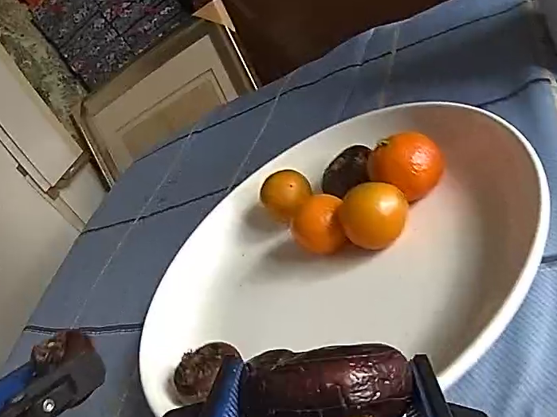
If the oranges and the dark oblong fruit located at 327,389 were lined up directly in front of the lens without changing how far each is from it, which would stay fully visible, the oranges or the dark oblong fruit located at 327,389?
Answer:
The dark oblong fruit
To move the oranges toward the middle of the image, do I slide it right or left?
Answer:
Left
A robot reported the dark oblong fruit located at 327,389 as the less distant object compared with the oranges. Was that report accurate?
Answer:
Yes
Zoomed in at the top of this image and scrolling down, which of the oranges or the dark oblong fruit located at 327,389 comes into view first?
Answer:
The oranges
